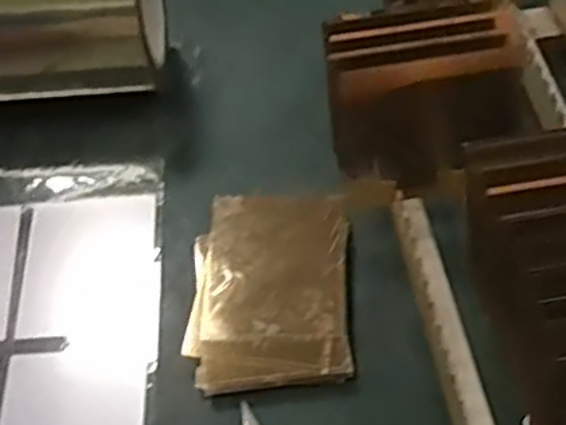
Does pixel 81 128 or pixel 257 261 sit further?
pixel 81 128

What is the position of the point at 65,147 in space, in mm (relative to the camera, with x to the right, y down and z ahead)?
(-150, -44, 532)

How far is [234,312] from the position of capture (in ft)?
1.370

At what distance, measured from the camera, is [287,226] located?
455 millimetres

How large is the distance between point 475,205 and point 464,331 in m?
0.076

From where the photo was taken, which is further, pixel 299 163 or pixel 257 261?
pixel 299 163

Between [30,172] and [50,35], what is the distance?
91 millimetres

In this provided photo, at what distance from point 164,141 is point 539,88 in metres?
0.248

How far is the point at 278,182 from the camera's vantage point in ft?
1.654

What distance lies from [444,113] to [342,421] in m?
0.214

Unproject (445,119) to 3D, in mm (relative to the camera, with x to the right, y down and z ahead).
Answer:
(106, -60, 492)

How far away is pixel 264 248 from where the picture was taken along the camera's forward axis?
0.447 meters

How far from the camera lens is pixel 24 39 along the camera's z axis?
20.18 inches

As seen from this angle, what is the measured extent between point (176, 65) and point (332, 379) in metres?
0.265

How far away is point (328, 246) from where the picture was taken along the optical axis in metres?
0.444

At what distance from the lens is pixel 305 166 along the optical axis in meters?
0.508

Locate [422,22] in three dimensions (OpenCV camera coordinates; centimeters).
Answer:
(7.7, -10.3, 42.1)

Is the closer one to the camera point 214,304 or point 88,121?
point 214,304

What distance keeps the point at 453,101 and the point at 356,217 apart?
105 millimetres

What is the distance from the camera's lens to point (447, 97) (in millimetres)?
496

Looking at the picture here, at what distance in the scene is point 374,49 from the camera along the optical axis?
0.415 meters
